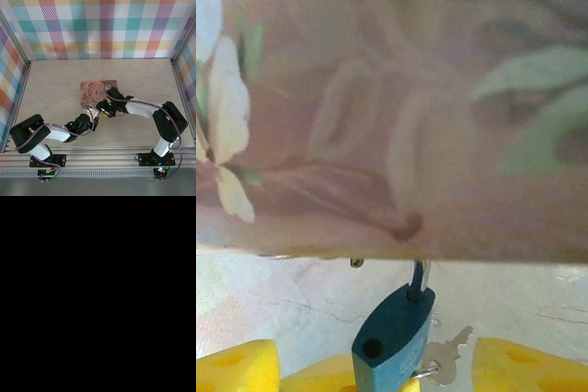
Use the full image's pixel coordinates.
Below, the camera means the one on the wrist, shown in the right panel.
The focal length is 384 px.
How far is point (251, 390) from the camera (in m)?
0.07
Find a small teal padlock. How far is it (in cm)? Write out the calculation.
Pixel: (392, 344)
Endpoints: (357, 387), (435, 295)
Span in the image = sqrt((435 - 357)^2 + (387 - 295)^2) = 121 px
Actual span ≈ 3.0 cm
Distance = focal length * actual span / span in the image = 384 * 3.0 / 121 = 9.5 cm
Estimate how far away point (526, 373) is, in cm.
6.9
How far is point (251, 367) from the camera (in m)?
0.08
